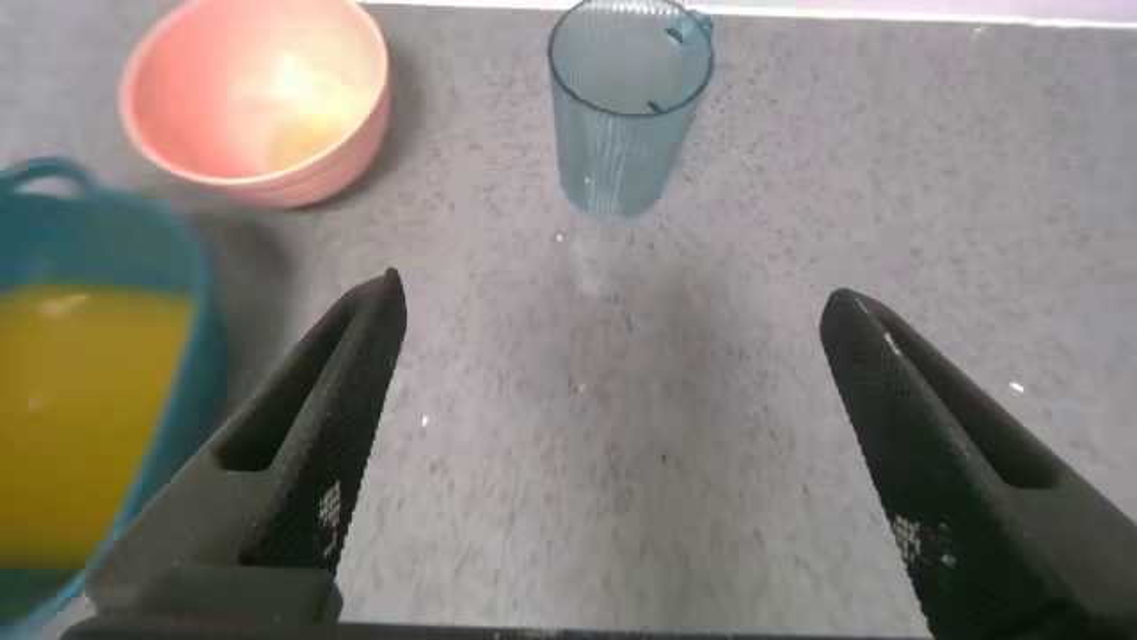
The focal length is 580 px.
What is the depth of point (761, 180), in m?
0.392
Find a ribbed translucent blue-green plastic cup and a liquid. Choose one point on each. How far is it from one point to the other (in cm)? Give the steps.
Ribbed translucent blue-green plastic cup: pixel (629, 45), depth: about 32.2 cm
Liquid: pixel (93, 338), depth: about 33.9 cm
Difference across the image: about 35.7 cm
Depth difference = 33.9 - 32.2 = 1.7 cm
Distance = sqrt(difference across the image^2 + depth difference^2) = sqrt(35.7^2 + 1.7^2) = 35.7 cm
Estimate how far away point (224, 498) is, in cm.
7.0
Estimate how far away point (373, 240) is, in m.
0.372
